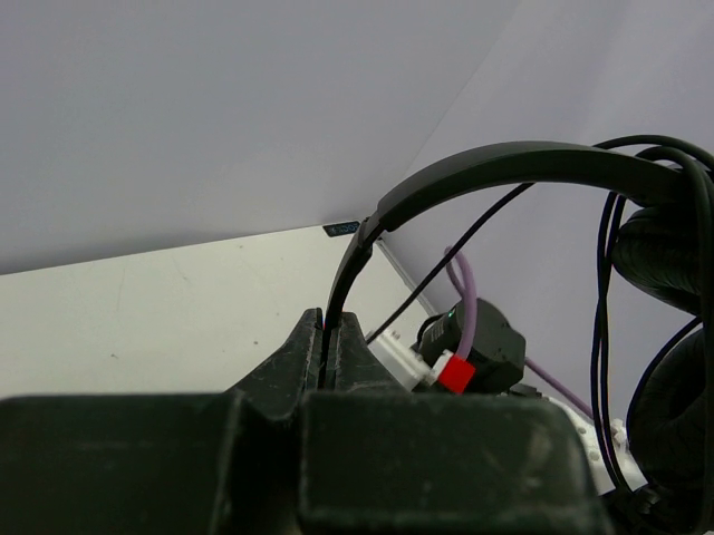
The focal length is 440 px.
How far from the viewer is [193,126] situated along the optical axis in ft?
1.936

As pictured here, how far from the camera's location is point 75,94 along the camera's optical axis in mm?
472

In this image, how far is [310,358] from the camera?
10.4 centimetres

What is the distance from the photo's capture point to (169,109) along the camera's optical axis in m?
0.550

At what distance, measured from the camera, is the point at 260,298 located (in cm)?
77.3

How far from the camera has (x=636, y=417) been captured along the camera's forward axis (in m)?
0.152

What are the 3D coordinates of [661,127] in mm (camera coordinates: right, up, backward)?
(461, 213, -638)

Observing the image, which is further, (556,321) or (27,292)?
(556,321)

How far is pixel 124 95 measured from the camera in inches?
19.80

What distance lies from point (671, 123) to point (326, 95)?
1.666 ft

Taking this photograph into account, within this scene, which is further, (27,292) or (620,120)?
(620,120)

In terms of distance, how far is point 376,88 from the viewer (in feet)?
2.373

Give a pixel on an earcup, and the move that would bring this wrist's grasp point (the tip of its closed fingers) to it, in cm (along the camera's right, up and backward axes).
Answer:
(669, 256), offset (9.4, 2.1, 3.0)

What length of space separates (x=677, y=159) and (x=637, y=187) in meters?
0.013

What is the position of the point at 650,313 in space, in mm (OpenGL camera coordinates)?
(488, -68, -699)

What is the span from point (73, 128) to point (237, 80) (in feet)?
0.670

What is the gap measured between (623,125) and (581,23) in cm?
17.4

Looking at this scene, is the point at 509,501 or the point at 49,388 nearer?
the point at 509,501
